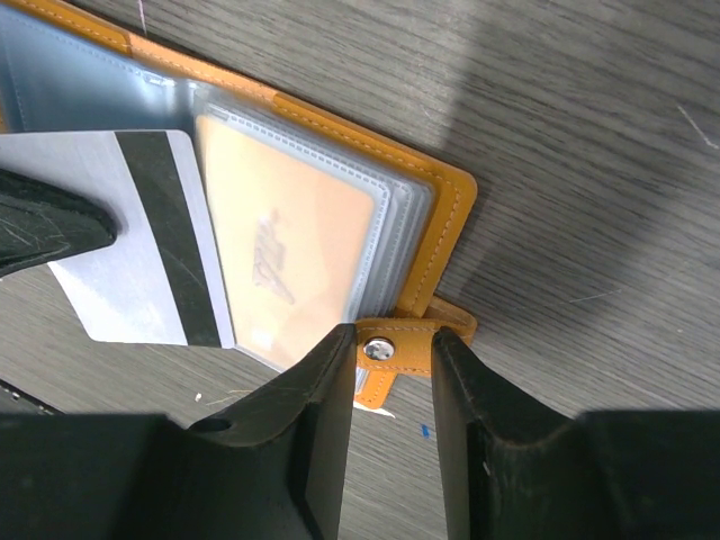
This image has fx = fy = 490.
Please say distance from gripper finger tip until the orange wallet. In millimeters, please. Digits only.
13
